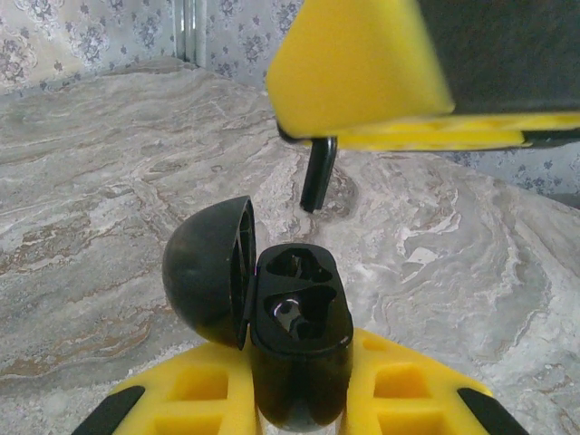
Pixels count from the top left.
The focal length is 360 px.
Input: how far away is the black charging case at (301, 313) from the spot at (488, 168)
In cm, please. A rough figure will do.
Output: 59 centimeters.
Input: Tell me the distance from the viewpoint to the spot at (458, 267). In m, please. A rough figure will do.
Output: 0.35 meters.
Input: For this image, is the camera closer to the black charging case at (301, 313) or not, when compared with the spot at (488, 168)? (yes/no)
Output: Yes.
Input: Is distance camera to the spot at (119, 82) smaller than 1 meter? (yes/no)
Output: Yes.
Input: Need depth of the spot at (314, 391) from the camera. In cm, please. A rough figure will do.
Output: 7 centimeters.
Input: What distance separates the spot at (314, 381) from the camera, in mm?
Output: 64 millimeters.
